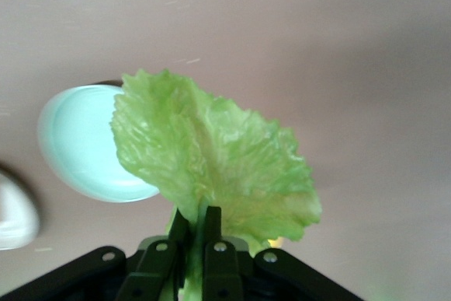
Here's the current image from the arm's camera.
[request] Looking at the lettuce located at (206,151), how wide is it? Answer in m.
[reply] 0.062 meters
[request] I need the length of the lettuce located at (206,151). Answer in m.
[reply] 0.126 meters
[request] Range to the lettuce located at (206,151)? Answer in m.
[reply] 0.157 meters
